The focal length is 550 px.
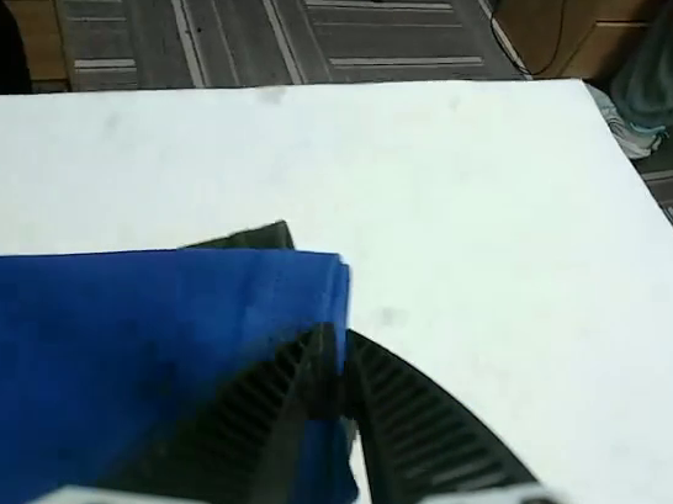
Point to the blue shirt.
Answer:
(120, 335)

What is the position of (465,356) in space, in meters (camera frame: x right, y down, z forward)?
(0.058, 0.047, 0.248)

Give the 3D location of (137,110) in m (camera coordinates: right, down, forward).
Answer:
(-0.097, -0.070, 0.281)

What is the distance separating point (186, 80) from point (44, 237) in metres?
1.15

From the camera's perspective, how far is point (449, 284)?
26.7cm

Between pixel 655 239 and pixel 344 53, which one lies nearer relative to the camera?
pixel 655 239

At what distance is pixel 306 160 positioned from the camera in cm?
28.8

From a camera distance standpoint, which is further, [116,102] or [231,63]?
[231,63]

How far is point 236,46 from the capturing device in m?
1.39

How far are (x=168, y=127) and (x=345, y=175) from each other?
9.0cm

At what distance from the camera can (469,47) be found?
62.87 inches

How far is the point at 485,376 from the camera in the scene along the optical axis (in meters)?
0.24

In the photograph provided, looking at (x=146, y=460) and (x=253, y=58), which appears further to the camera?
(x=253, y=58)

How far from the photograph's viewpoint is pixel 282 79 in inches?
53.79

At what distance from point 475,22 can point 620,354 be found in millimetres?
1606

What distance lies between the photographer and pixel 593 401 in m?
0.25

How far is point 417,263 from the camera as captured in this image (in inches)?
10.58

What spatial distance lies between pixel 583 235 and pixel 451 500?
259mm

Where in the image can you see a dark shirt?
(249,234)
